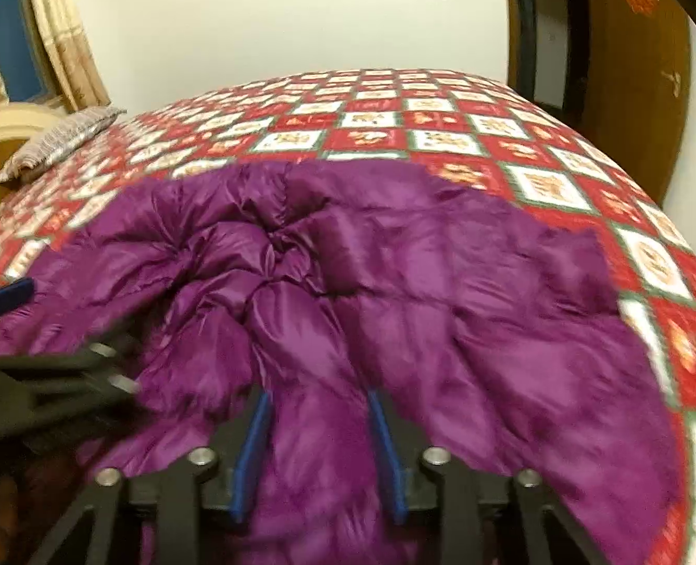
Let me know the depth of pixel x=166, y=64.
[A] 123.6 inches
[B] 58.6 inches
B
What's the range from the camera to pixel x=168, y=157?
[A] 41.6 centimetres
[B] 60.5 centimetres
A
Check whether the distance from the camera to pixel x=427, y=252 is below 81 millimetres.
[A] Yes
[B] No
B
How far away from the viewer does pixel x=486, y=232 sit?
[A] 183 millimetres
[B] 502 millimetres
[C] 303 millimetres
A
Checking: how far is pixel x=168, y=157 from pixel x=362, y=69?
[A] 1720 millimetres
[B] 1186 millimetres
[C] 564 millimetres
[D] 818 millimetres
D
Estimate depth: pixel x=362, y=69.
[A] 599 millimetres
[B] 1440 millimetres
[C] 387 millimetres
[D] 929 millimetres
D
